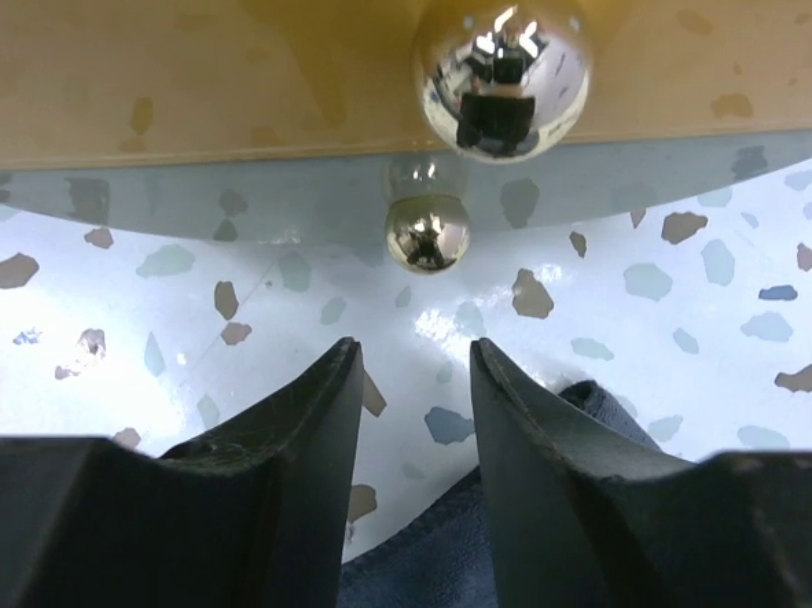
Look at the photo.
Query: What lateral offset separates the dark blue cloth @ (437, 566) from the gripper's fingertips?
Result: 0.7 centimetres right
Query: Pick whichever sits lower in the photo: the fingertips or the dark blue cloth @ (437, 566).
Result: the dark blue cloth @ (437, 566)
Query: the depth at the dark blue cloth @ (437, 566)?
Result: 17.2 centimetres
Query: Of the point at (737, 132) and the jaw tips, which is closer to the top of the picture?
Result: the point at (737, 132)
